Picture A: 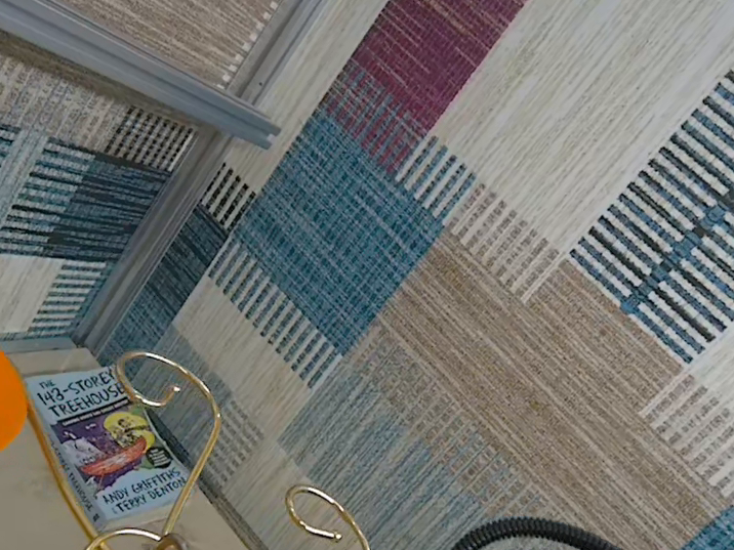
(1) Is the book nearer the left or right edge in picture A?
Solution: Left.
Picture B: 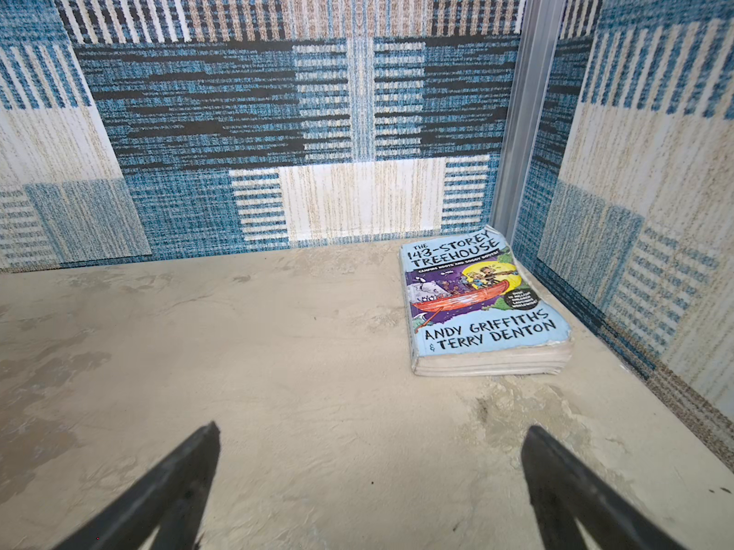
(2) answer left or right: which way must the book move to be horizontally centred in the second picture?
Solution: Left.
